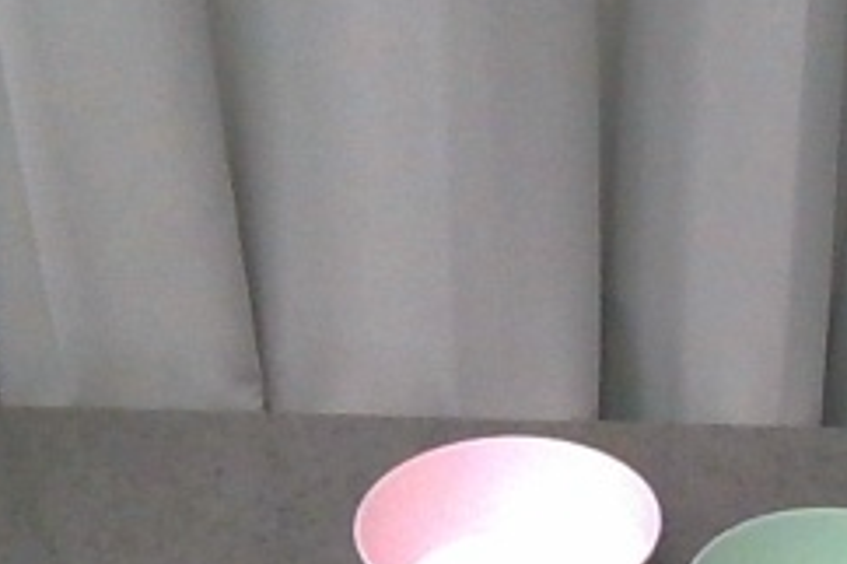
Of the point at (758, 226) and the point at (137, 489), the point at (758, 226) is higher.
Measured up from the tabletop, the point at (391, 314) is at 6 cm.
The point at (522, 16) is 21 cm above the tabletop.
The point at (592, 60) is 18 cm above the tabletop.
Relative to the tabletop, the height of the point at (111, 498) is 0 cm.
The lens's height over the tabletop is 36 cm.
